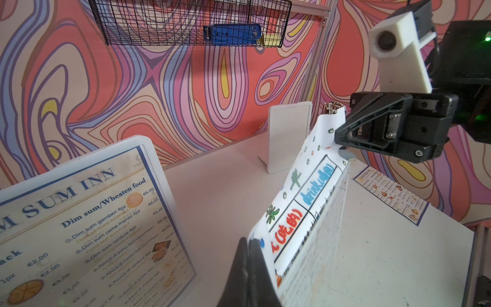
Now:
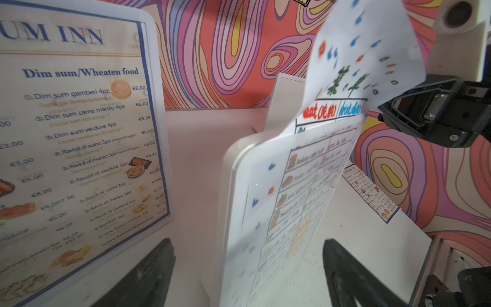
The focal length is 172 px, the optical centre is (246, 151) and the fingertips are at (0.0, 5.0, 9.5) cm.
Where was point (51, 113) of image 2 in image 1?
[86, 243]
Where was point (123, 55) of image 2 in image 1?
[130, 175]
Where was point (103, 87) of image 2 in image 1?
[120, 205]
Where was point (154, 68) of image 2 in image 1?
[157, 170]
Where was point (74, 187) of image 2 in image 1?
[112, 288]
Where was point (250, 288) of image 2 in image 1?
out of view
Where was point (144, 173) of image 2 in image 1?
[167, 252]
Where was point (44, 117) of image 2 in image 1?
[81, 249]
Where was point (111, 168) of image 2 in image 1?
[139, 261]
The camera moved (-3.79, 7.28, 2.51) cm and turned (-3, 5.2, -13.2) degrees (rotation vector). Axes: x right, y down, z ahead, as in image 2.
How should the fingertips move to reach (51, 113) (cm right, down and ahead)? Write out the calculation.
Same point in image 1: (86, 243)
Lens distortion: small, but non-square pixels can throw off triangulation
Estimated depth ≈ 15.0 cm
Right of the camera ≈ -17.1 cm
Down from the camera ≈ -3.1 cm
From the fingertips = (right, down, depth) - fingertips = (-17.1, -3.1, 15.0) - (0.0, 5.0, 9.5) = (-17.1, -8.1, 5.5) cm
If I closed now, would that point be between the fingertips? no
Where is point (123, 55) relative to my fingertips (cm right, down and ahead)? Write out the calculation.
Same point in image 1: (130, 175)
Lens distortion: small, but non-square pixels can throw off triangulation
Estimated depth ≈ 17.5 cm
Right of the camera ≈ -12.6 cm
Down from the camera ≈ -9.1 cm
From the fingertips = (right, down, depth) - fingertips = (-12.6, -9.1, 17.5) - (0.0, 5.0, 9.5) = (-12.6, -14.1, 8.0) cm
If I closed now, would that point be between the fingertips? no
